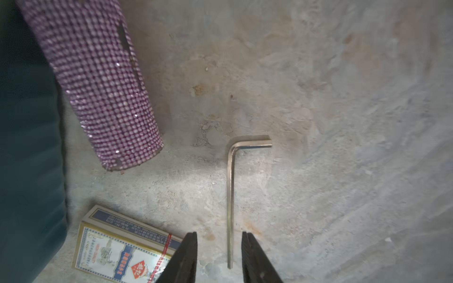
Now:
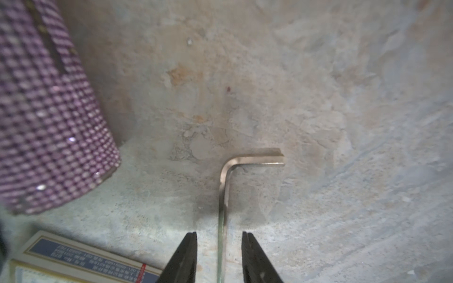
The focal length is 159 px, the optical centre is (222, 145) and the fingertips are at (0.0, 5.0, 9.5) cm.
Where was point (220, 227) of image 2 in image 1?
[228, 199]
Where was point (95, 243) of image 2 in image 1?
[135, 215]
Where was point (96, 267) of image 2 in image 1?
[137, 232]
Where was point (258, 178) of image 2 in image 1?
[255, 158]
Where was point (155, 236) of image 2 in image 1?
[179, 208]
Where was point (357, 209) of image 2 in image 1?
[332, 181]
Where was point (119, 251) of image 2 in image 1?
[152, 222]
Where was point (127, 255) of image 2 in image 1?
[157, 226]
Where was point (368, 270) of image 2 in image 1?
[351, 237]
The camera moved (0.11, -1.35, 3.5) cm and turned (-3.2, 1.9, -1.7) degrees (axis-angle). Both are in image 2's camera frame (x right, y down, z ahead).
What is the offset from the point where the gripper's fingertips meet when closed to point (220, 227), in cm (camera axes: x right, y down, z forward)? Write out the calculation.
In image 1: (228, 199)
Lens distortion: small
With the camera's turn undone = (228, 199) rotated by (3.2, -1.9, 1.7) degrees = (221, 189)
Disparity in y = 189 - 227 = -38 px
Pixels from centre = 189 - 145 = 44 px
Depth = (focal length * move down - pixels from centre * move ahead) / disparity = (159 * (-1.35) - 44 * 3.5) / (-38) = (-214.65 - 154) / (-38) = -368.65 / (-38) = 9.7 cm
Right of the camera: about -0.1 cm
Down from the camera: about 4.7 cm
From the fingertips = (right, down, depth) - fingertips = (-0.1, 4.7, 9.7) - (0.0, 5.0, 9.5) = (-0.1, -0.3, 0.2) cm
Is that point where the fingertips would close? yes
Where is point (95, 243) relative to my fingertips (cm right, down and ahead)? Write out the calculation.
In image 1: (135, 215)
Lens distortion: small
With the camera's turn undone = (135, 215) rotated by (3.2, -1.9, 1.7) degrees = (128, 203)
Disparity in y = 203 - 243 = -40 px
Pixels from centre = 203 - 145 = 58 px
Depth = (focal length * move down - pixels from centre * move ahead) / disparity = (159 * (-1.35) - 58 * 3.5) / (-40) = (-214.65 - 203) / (-40) = -417.65 / (-40) = 10.4 cm
Right of the camera: about -8.3 cm
Down from the camera: about 6.0 cm
From the fingertips = (right, down, depth) - fingertips = (-8.3, 6.0, 10.4) - (0.0, 5.0, 9.5) = (-8.3, 1.0, 0.9) cm
Is that point where the fingertips would close? no
